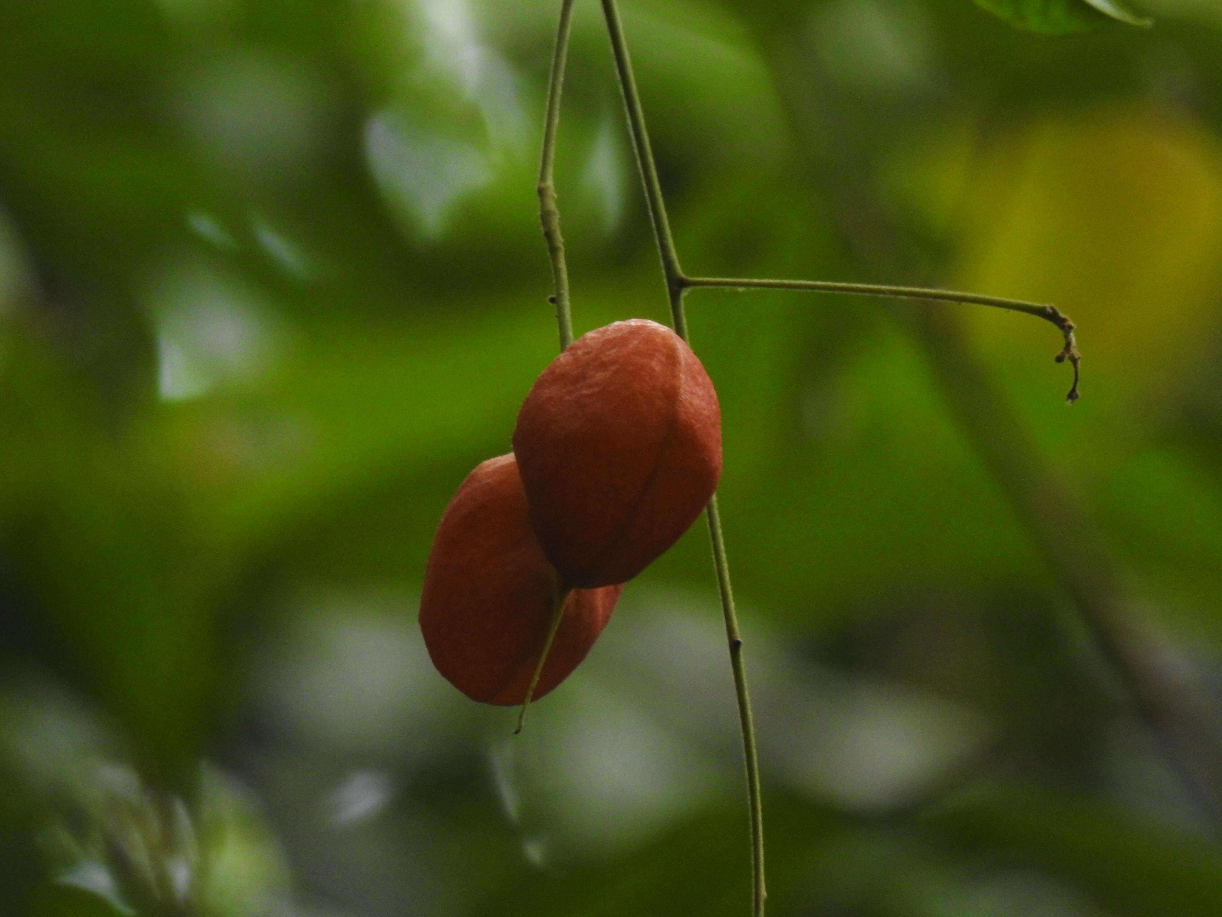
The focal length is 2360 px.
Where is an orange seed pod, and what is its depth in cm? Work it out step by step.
Pixel: (618, 451)
Opposite edges: (584, 586), (648, 322)
Apparent size = sqrt((648 - 584)**2 + (586 - 322)**2) = 272 px
Real size ~ 2.4 cm
Distance from the camera = focal length * real size / apparent size = 2360 * 2.4 / 272 = 20.8 cm
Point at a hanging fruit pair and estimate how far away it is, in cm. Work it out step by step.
Pixel: (571, 510)
Opposite edges: (453, 682), (681, 341)
Apparent size = sqrt((681 - 453)**2 + (682 - 341)**2) = 410 px
Real size ~ 3.6 cm
Distance from the camera = focal length * real size / apparent size = 2360 * 3.6 / 410 = 20.7 cm
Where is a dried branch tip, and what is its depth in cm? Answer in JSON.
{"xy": [1067, 349], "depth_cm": 22.2}
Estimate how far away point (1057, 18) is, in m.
0.226
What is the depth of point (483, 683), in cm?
22.0
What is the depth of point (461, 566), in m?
0.217
